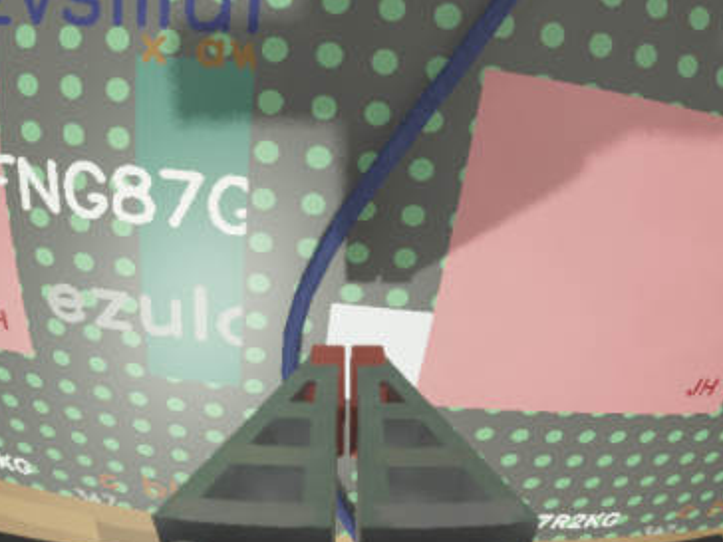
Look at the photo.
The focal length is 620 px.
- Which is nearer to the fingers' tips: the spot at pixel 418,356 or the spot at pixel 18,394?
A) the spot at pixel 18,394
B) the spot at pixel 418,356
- B)
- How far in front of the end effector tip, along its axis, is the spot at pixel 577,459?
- 2.0 centimeters
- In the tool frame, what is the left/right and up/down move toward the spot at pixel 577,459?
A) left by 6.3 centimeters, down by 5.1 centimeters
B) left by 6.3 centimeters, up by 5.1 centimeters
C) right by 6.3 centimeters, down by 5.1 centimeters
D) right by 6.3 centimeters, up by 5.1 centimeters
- C)
